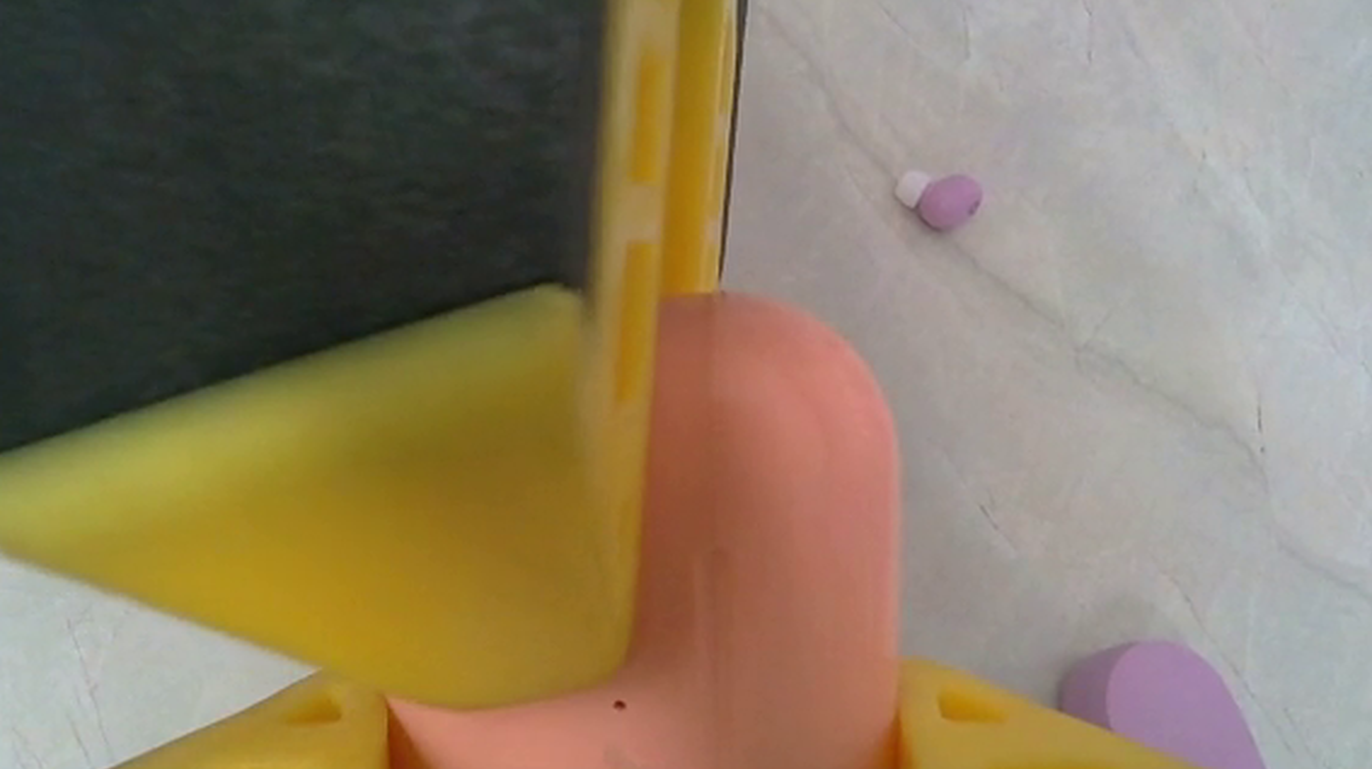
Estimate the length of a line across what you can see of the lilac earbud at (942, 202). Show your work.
Actual size ≈ 2.5 cm
Edges: (900, 200), (980, 204)
Size in pixels = sqrt((980 - 900)^2 + (204 - 200)^2) = 80 px
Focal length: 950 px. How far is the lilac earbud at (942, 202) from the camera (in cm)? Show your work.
Depth = focal length * actual size / size in pixels = 950 * 2.5 / 80 = 29.7 cm
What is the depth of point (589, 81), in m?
0.045
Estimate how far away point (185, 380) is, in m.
0.050
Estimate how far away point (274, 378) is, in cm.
5.0
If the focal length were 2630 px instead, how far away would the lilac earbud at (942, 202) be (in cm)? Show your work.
Depth = focal length * actual size / size in pixels = 2630 * 2.5 / 80 = 82.2 cm
